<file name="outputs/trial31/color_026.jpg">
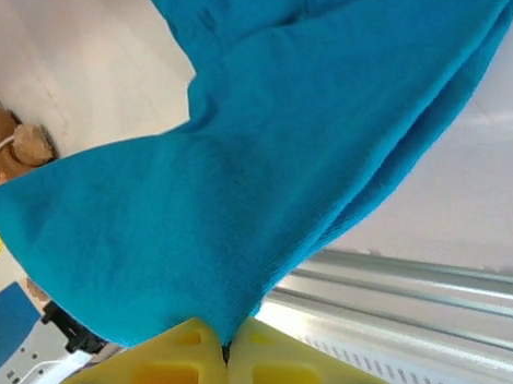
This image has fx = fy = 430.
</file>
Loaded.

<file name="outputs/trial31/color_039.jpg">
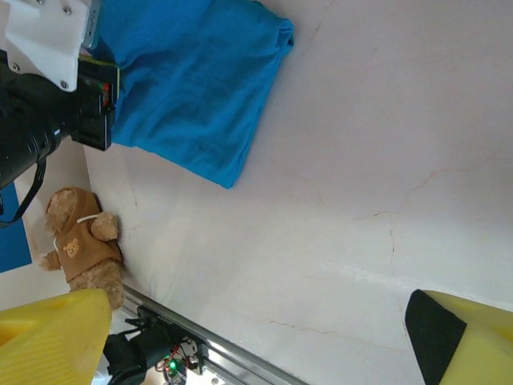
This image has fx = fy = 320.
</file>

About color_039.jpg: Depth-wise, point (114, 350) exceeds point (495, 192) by 27.6 centimetres.
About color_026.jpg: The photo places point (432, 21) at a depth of 18.4 centimetres.
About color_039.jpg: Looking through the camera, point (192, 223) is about 47.6 centimetres away.
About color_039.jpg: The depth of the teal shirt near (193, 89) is 34.0 centimetres.
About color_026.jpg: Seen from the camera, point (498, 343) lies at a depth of 28.5 centimetres.
